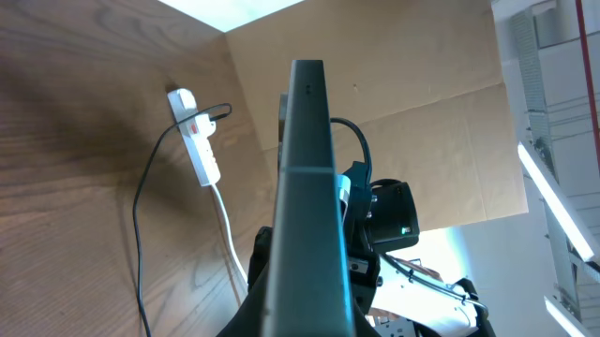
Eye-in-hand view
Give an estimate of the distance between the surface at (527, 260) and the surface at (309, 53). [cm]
396 centimetres
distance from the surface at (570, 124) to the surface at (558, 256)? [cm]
159 centimetres
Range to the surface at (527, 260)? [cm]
354 centimetres
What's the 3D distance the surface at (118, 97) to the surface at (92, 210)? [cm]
19 centimetres
